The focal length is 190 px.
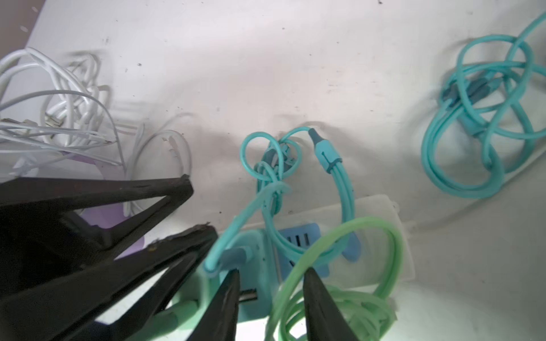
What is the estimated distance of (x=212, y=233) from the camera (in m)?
0.099

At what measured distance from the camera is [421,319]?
0.134 m

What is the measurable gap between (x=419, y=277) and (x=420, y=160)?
0.272 ft

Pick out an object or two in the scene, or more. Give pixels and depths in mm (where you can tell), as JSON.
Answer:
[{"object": "teal plug", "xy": [254, 239], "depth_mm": 104}, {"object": "power strip", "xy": [375, 212]}]

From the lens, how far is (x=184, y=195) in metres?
0.132

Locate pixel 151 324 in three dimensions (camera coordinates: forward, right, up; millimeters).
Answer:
(91, -58, -70)

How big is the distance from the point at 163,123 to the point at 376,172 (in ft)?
0.792

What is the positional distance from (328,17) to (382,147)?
14.5 cm

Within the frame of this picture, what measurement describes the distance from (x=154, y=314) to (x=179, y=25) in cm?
31.6

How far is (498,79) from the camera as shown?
0.140 meters

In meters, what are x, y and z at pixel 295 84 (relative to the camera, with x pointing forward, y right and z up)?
(0.199, 0.024, 0.081)

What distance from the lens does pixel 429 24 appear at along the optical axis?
17.5 cm

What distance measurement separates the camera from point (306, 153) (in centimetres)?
18.0

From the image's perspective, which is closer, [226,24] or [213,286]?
[213,286]

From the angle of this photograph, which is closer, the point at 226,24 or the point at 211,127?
the point at 211,127

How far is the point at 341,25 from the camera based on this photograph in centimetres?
19.9

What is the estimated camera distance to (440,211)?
144 millimetres

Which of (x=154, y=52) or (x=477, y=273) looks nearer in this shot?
(x=477, y=273)
